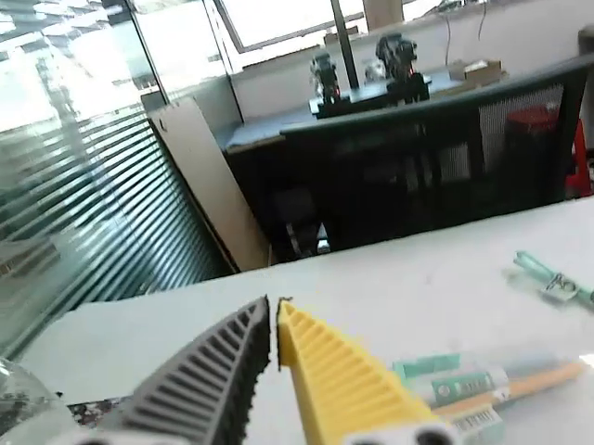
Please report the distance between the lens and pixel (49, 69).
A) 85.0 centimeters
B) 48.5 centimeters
A

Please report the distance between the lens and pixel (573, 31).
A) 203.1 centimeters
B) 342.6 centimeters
A

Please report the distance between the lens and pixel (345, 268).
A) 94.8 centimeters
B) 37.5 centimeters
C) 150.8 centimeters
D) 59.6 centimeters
D

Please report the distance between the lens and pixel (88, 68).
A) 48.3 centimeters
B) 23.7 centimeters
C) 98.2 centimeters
C

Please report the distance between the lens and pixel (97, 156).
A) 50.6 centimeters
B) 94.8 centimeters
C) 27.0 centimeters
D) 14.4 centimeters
B

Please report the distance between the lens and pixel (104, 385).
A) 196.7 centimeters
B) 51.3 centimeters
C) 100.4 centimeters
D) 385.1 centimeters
B

